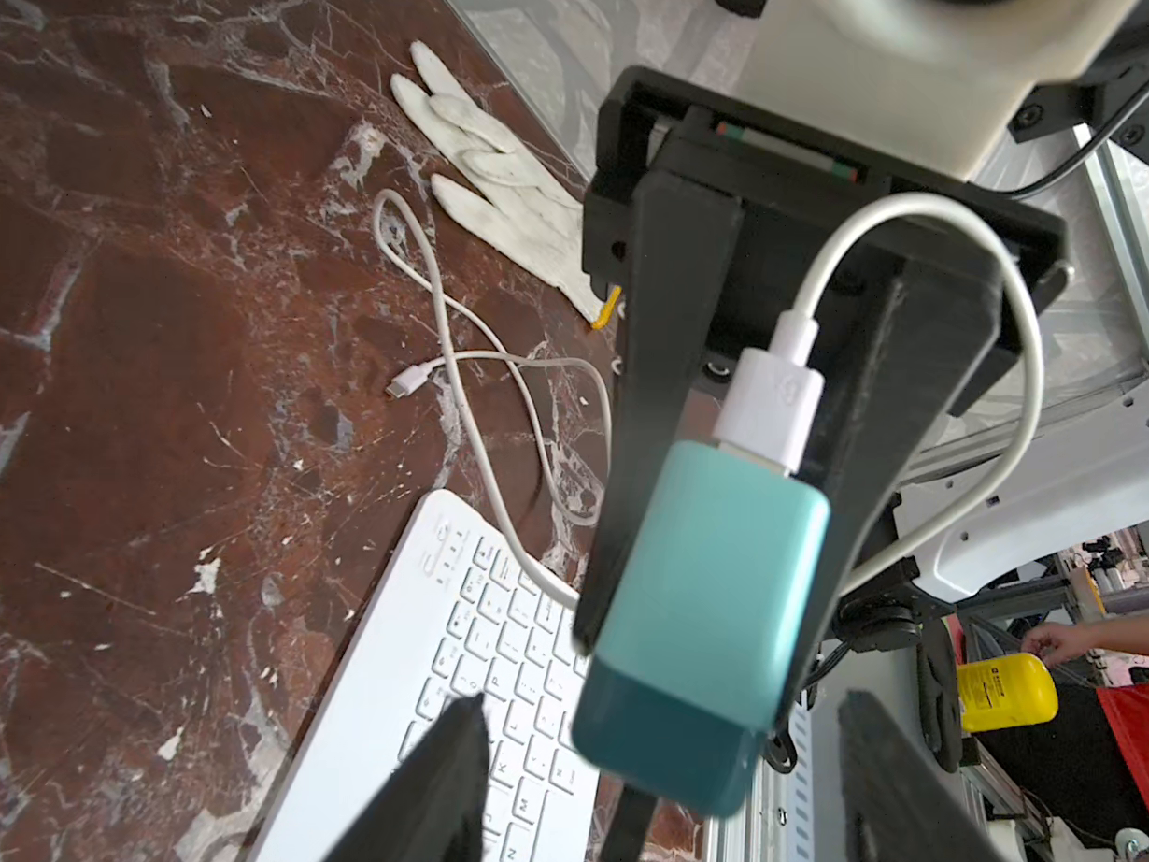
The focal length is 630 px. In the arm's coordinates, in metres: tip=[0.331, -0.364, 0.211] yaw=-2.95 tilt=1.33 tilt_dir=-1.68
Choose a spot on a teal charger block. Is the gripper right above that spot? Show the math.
Teal charger block: pixel (696, 650)
Spot straight below the gripper: (665, 725)
Offset right in the picture ≈ -0.010 m (measured parallel to the ground, though from here the point appears right of the landing spot)
Offset up in the picture ≈ 0.005 m
Picture right, in the arm's axes = (cos(yaw), sin(yaw)) = (cos(-2.95), sin(-2.95)) = (-0.982, -0.190)
Picture up, in the arm's axes = (-sin(yaw), cos(yaw)) = (0.190, -0.982)
Move = offset right × picture right + offset up × picture up = -0.010 × (-0.982, -0.190) + 0.005 × (0.190, -0.982) = (0.011, -0.003) m
Goal = tip + move = (0.331, -0.364) + (0.011, -0.003) = (0.342, -0.367) m
Distance to move = √(0.011² + (-0.003)²) = 0.011 m
Lined up (within 0.02 m)? 0.011 < 0.02, so yes
